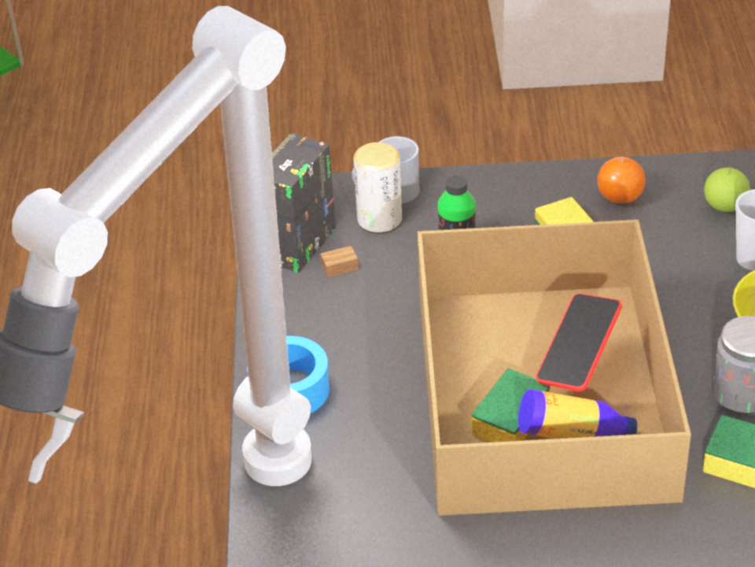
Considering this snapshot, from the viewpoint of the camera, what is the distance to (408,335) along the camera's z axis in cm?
226.8

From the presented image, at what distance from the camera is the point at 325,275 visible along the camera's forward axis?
2.369m

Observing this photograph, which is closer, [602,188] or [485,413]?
[485,413]

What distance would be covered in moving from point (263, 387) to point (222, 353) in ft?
3.977

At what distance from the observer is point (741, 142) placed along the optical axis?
3.618 meters

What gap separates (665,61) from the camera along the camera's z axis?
3.861m

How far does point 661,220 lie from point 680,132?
127.2 centimetres

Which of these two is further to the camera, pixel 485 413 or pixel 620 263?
pixel 620 263

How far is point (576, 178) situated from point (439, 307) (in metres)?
0.358

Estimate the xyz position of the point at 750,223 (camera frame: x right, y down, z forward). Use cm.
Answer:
(51.4, -8.3, 227.7)

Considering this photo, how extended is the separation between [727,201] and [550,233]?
1.042ft

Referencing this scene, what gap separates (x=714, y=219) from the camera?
242.8cm

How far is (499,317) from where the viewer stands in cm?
228.3

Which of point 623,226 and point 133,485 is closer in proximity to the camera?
point 623,226

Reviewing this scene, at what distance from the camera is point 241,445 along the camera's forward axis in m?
2.126

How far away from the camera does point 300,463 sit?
6.753ft

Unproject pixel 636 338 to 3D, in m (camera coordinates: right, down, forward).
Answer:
(0.351, 0.074, 2.241)
